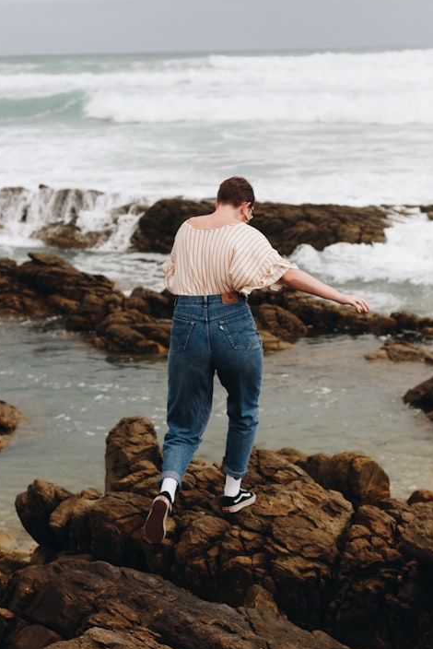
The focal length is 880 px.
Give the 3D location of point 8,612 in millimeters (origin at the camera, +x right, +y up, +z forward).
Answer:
(-1171, -1623, 4970)

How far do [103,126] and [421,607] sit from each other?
42.3 m

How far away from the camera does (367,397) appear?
11491 mm

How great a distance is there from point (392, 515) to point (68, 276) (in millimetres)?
11664

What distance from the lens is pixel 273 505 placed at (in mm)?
5687

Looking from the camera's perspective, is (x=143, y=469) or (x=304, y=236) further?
(x=304, y=236)

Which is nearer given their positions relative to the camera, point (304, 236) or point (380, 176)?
point (304, 236)

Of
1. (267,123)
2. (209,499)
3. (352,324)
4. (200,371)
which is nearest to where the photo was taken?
(200,371)

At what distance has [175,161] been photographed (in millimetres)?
32048

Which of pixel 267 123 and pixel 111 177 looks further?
pixel 267 123

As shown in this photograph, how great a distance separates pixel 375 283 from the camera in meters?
18.1

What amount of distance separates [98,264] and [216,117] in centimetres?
2953

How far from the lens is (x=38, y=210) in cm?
2452

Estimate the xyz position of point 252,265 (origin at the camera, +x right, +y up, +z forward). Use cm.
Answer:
(19, 31, 466)

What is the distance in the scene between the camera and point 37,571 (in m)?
5.10

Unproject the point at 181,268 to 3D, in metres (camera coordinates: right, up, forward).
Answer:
(-0.19, 0.30, 4.77)

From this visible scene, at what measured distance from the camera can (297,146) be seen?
3574 centimetres

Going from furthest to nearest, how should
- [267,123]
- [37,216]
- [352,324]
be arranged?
1. [267,123]
2. [37,216]
3. [352,324]

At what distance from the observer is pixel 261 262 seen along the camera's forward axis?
15.3ft

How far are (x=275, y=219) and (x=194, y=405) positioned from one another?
16.5 m

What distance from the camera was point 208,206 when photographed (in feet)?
73.6

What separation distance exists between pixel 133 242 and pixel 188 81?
4489cm

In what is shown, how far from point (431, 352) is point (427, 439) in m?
3.59
